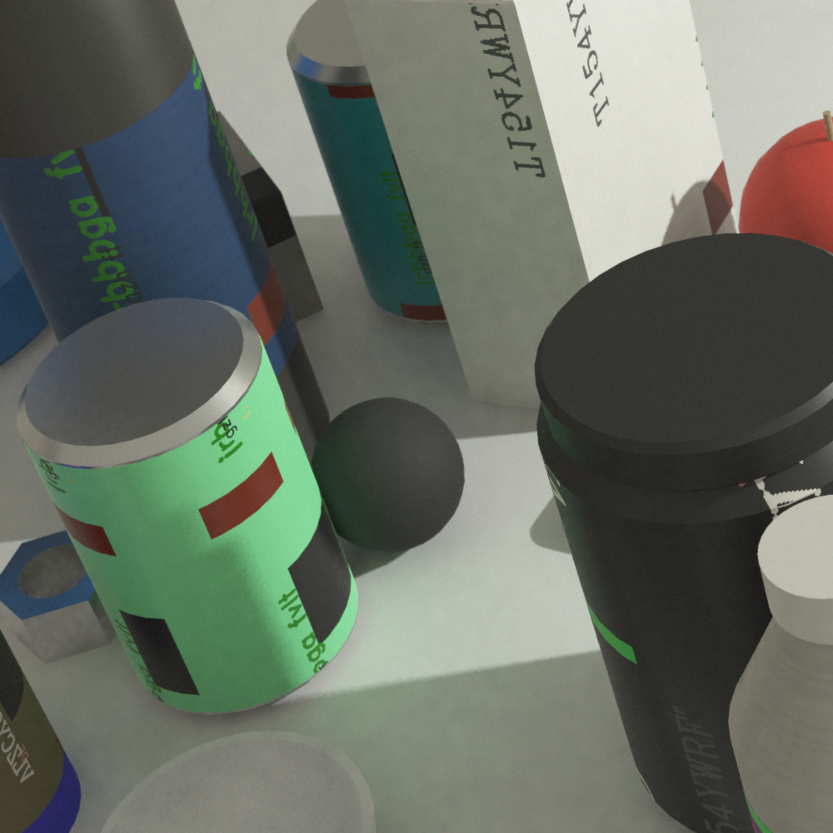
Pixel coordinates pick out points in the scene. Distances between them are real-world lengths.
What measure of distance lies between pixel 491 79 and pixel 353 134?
0.102 meters

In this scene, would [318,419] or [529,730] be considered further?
[318,419]

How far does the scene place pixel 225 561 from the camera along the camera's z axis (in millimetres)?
653

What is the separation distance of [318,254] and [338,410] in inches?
3.93

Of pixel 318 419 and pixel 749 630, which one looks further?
pixel 318 419

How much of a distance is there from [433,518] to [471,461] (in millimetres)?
53

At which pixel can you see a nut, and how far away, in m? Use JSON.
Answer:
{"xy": [52, 600], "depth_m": 0.725}

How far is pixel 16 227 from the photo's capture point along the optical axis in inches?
27.88

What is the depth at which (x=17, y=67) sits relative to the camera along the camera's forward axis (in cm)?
65.9

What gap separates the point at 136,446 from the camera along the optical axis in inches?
24.63

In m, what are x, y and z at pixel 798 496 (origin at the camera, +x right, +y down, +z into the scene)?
(0.087, 0.018, 0.518)

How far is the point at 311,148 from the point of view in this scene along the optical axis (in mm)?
937

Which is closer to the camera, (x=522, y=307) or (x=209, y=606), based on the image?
(x=209, y=606)

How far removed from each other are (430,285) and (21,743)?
0.239 metres

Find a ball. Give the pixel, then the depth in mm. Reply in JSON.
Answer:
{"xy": [388, 474], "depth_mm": 698}

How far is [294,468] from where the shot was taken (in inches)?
26.17

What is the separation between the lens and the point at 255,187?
0.818m

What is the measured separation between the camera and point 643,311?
0.553 m

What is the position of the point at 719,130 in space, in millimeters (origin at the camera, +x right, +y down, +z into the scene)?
(116, -109, 868)
